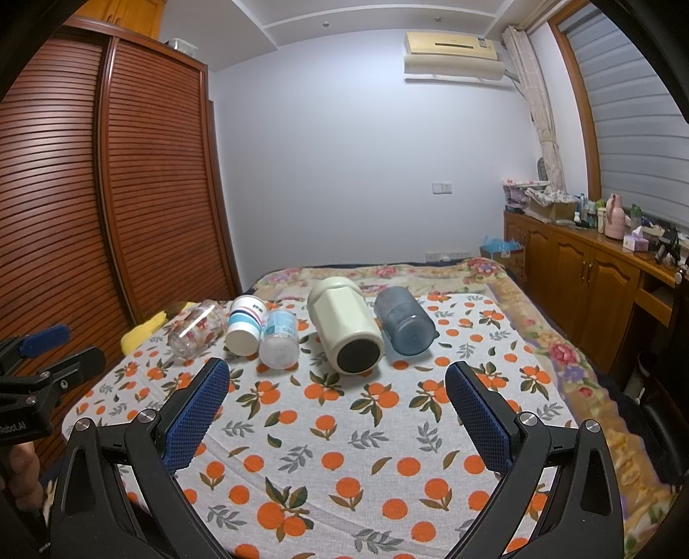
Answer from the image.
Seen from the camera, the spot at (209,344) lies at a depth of 16.4 inches.
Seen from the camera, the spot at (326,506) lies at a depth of 6.3 inches.
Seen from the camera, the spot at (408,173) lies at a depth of 79.4 inches.
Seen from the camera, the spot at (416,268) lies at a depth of 58.0 inches.
